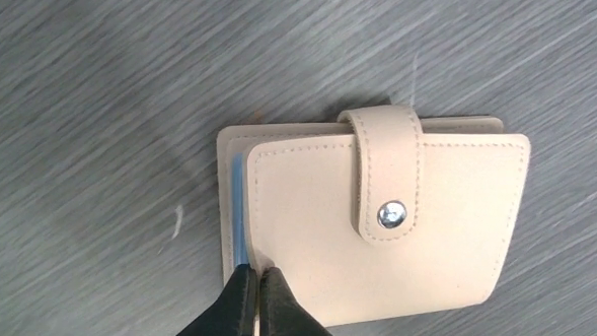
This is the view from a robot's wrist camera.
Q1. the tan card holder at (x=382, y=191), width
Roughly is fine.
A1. 10cm, roughly.

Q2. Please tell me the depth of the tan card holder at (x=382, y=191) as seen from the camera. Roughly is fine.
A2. 13cm from the camera.

